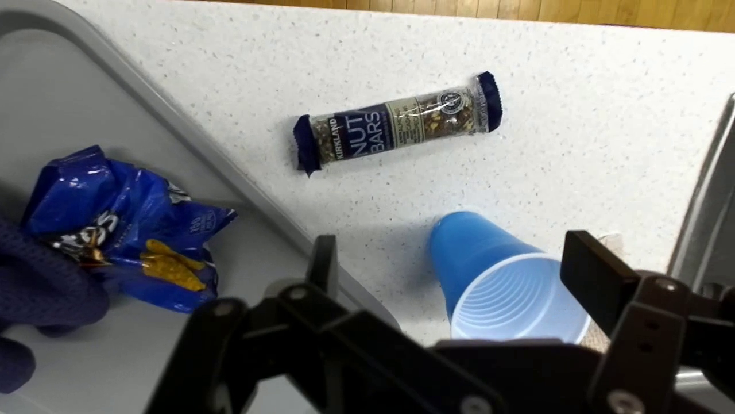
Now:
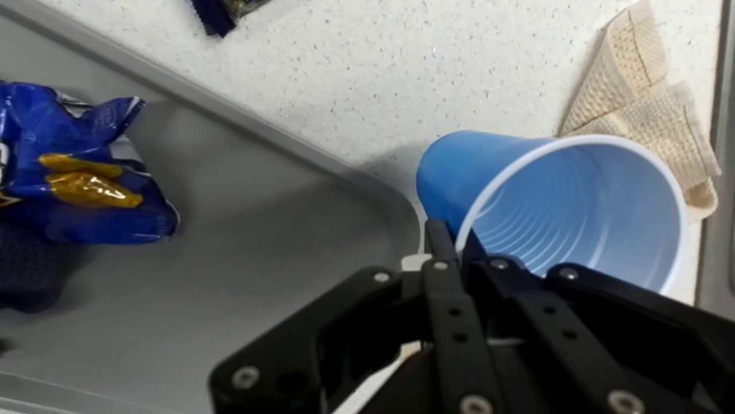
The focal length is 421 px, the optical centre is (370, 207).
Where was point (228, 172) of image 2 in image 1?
[267, 268]
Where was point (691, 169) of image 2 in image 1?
hidden
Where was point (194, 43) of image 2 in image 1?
[283, 170]
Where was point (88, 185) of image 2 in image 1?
[170, 269]
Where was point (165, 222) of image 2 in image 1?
[205, 300]
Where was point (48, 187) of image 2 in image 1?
[140, 262]
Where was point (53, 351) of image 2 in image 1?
[47, 371]
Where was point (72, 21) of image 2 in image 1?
[198, 130]
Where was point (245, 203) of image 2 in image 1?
[270, 295]
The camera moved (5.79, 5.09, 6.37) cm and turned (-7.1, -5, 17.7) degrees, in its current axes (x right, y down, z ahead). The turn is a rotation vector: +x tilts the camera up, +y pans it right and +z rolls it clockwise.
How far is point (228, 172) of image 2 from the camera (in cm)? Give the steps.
Match in image 1: (267, 268)
Lens distortion: small
Without the rotation = (267, 268) rotated by (7.1, 5, -17.7) degrees = (321, 238)
Disparity in x = 321 - 228 = 93 px
Pixels from centre = 321 - 370 = -49 px
Depth = (focal length * move right - pixels from centre * move ahead) / disparity = (421 * 5.79 - (-49) * 6.37) / 93 = (2437.59 - (-312.13)) / 93 = 2749.72 / 93 = 29.6 cm
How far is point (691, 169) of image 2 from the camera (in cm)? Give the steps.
Match in image 1: hidden, so can't triangulate
Estimated depth ~ 36.0 cm
